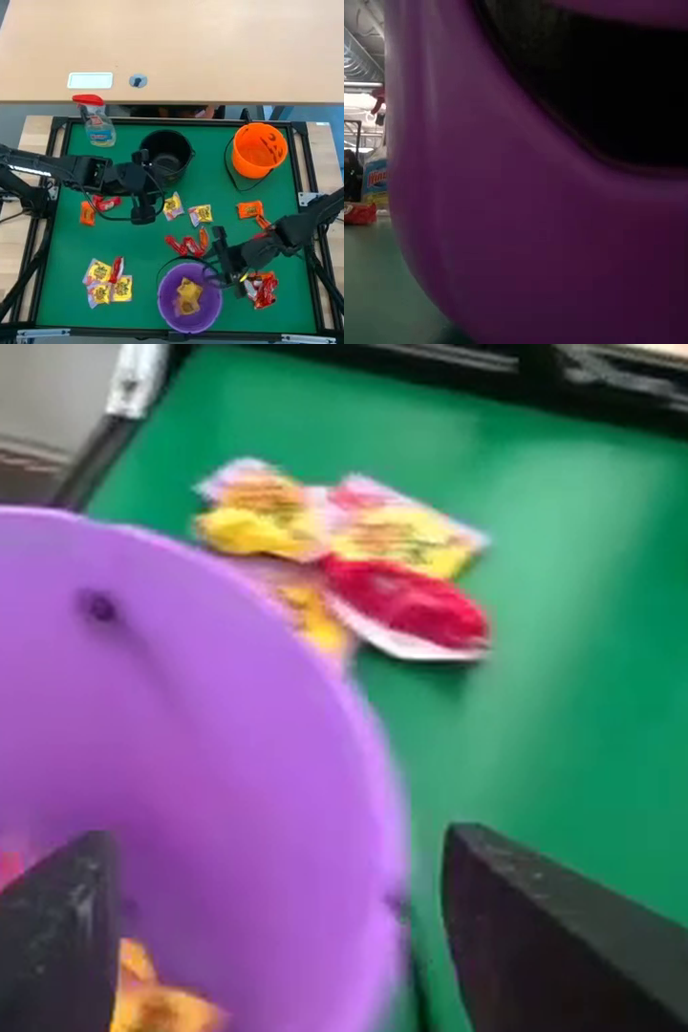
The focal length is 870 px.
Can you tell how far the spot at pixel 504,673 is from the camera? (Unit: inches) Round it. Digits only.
16

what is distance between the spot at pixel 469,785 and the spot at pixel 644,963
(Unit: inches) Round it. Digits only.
11

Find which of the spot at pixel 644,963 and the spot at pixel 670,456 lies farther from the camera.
spot at pixel 670,456

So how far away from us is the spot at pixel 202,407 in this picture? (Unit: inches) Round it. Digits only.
20

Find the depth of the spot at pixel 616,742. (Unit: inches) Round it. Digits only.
15

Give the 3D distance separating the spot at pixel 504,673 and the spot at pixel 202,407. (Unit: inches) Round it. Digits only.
10

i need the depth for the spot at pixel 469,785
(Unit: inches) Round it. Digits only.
14

